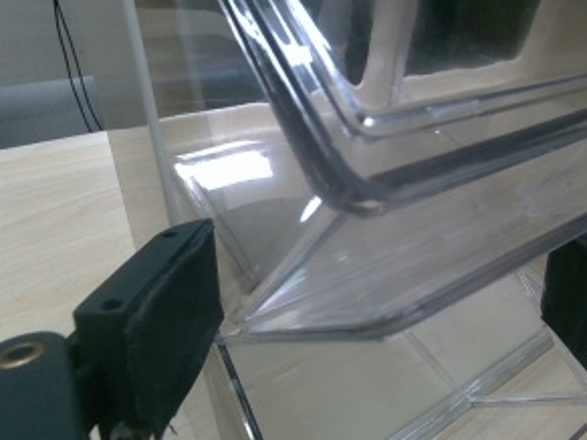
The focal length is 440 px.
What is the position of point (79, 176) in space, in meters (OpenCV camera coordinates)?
(-0.173, -0.036, 0.376)

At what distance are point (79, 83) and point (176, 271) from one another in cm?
154.5

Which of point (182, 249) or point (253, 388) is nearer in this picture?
point (182, 249)

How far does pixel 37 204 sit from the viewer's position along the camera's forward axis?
346 mm

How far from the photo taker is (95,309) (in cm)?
6.8

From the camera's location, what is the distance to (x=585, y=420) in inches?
9.18

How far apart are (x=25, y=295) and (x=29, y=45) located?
1304 millimetres

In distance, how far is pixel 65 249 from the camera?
31.4 cm

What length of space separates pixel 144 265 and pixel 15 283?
0.256 meters

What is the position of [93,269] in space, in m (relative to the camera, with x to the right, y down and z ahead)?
(-0.130, 0.032, 0.302)

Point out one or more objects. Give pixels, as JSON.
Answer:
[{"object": "drawer", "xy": [356, 285]}]

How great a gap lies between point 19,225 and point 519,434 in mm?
351

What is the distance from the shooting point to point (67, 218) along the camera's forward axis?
33.7 centimetres

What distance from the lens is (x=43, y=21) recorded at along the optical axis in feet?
4.228

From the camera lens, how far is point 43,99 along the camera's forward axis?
1.431 meters

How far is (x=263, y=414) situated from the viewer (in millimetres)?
232

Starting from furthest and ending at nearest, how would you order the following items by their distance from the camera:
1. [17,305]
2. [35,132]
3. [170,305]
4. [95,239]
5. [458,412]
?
[35,132] > [95,239] > [17,305] > [458,412] > [170,305]

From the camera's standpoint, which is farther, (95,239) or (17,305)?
(95,239)
